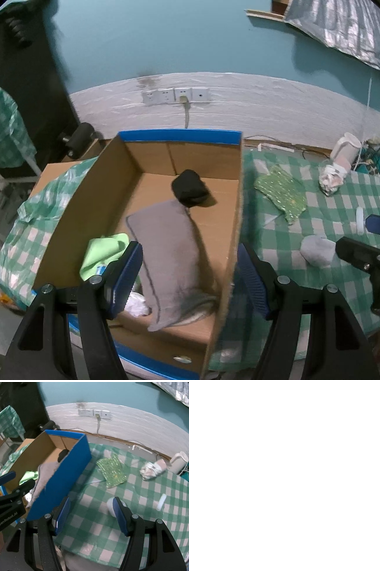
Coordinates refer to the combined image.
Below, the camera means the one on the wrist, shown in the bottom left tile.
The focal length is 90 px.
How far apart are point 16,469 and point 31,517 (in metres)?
0.23

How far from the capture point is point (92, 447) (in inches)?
14.18

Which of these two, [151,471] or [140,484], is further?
[140,484]

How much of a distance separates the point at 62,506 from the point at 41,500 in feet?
0.38

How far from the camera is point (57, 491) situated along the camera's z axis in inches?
8.59

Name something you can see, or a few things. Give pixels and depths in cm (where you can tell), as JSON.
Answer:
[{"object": "tablecloth", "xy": [138, 492], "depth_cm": 27.9}, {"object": "shiny green pouch", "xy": [111, 470], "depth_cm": 29.5}, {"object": "small white tube", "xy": [161, 502], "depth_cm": 24.6}, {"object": "white jug", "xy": [179, 463]}, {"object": "pale grey rolled sock", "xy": [111, 505]}]

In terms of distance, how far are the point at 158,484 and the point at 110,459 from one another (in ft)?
0.70

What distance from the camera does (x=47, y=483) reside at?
6.82 inches

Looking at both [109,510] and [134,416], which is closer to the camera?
[109,510]

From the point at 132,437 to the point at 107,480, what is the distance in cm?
74.3

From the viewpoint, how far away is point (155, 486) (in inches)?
11.11

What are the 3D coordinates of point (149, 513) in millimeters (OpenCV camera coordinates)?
(190, 126, 243)

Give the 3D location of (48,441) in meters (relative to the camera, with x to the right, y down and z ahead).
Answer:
(-0.209, -0.161, 0.351)

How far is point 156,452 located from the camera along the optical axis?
0.78 metres

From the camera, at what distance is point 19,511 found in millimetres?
77

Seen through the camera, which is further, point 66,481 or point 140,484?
point 140,484

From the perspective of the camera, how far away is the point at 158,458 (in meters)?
0.77

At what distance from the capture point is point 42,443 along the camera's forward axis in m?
0.33
